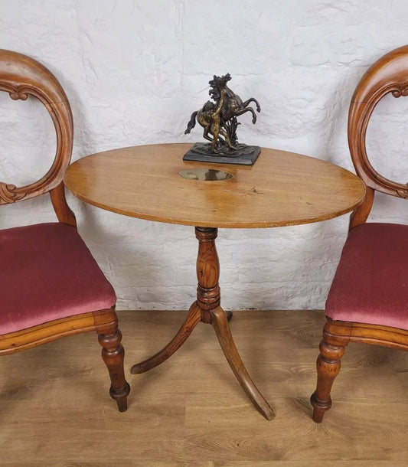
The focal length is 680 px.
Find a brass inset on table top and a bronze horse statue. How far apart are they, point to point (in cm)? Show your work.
Brass inset on table top: pixel (204, 174), depth ≈ 216.2 cm
Bronze horse statue: pixel (221, 113), depth ≈ 223.7 cm
Gap in the image plane ≈ 21.6 cm
Depth gap = 223.7 − 216.2 = 7.5 cm
Distance = √(gap in the image plane² + depth gap²) = √(21.6² + 7.5²) = 22.9 cm
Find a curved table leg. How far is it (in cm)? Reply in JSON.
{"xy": [238, 362], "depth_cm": 246.0}
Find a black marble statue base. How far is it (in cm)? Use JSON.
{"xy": [223, 154], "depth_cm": 228.9}
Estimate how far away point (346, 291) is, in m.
2.103
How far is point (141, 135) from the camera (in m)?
2.586
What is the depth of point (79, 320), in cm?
212.4
